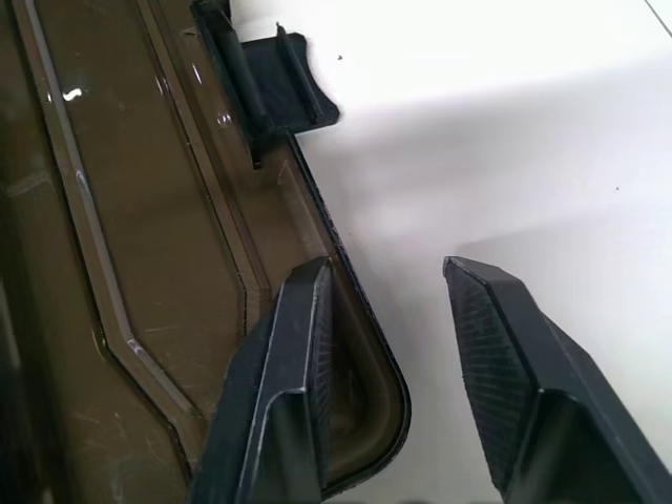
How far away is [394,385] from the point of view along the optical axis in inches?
3.52

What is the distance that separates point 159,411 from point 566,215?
121 mm

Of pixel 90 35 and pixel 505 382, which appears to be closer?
pixel 505 382

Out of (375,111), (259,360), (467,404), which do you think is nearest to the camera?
(259,360)

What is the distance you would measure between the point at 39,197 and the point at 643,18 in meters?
0.214

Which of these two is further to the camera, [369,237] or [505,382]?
[369,237]

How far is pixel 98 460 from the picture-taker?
0.079 metres

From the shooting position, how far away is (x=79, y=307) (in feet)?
0.290

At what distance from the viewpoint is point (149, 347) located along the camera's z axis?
0.088 meters

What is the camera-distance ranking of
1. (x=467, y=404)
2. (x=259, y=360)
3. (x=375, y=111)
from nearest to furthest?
1. (x=259, y=360)
2. (x=467, y=404)
3. (x=375, y=111)

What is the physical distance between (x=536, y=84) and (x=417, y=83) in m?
0.042

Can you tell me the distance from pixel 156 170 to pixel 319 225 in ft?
0.141

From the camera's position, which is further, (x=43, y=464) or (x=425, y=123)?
(x=425, y=123)

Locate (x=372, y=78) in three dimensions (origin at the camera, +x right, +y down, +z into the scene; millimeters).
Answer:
(13, -56, 134)

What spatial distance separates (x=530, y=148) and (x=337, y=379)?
0.096 meters

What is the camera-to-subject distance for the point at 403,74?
13.6 cm

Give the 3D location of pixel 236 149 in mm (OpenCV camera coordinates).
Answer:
(-25, -26, 107)

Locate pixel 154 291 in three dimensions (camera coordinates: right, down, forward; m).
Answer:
(-0.040, 0.009, 0.093)

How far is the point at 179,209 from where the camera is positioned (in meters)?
0.100

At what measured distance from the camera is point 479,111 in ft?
0.439

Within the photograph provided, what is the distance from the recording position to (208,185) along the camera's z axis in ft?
0.337

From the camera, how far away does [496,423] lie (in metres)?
0.070

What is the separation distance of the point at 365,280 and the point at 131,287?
57mm
